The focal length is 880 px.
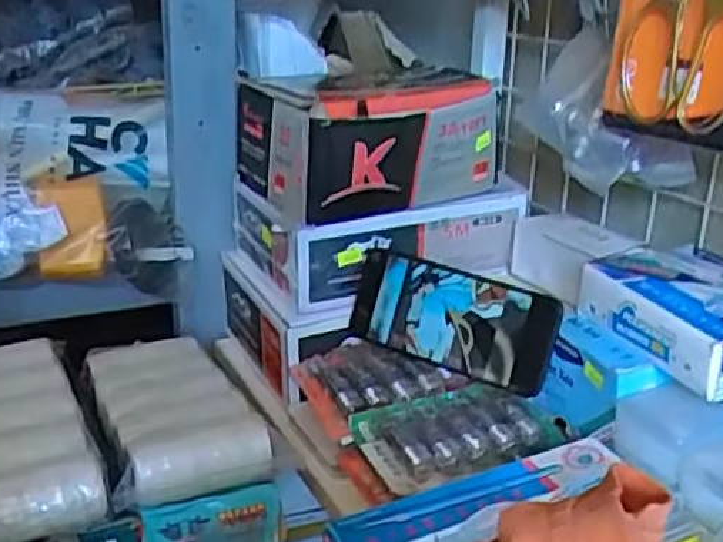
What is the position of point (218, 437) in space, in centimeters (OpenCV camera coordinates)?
(-9.4, 11.0, 57.7)

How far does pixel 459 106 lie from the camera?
0.704m

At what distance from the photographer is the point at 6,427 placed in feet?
1.871

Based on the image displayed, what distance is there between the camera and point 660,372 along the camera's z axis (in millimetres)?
597

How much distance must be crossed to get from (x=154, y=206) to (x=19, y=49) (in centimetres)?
32.0

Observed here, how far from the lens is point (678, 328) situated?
561 millimetres

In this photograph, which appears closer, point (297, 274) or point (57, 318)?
point (297, 274)

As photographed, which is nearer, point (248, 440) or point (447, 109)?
point (248, 440)

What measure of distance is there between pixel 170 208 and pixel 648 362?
0.473 metres

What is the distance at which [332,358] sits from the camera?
71.1cm

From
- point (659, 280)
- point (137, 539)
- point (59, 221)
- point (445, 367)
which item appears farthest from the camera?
point (59, 221)

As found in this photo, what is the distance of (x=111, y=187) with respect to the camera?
80.6 cm

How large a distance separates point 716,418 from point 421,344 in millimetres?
220

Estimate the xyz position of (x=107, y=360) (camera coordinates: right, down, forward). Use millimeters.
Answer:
(-209, 73, 719)

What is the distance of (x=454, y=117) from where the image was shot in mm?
701

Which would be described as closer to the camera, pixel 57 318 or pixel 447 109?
pixel 447 109

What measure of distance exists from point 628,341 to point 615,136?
15.1cm

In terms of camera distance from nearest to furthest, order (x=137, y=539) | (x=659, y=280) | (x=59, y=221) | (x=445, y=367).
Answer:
1. (x=137, y=539)
2. (x=659, y=280)
3. (x=445, y=367)
4. (x=59, y=221)

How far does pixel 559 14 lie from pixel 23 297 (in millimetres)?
545

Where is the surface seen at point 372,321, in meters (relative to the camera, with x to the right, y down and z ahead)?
(0.009, 0.041, 0.703)

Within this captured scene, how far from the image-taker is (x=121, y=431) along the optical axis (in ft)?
1.950

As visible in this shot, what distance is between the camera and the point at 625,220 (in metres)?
0.790

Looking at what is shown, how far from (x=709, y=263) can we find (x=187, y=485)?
0.399 m
